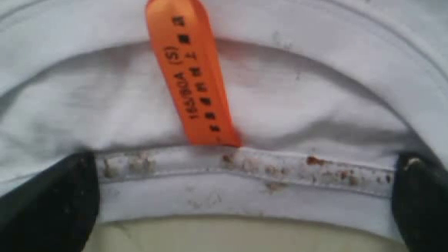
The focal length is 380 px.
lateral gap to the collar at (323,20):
0.02 m right
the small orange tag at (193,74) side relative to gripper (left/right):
left
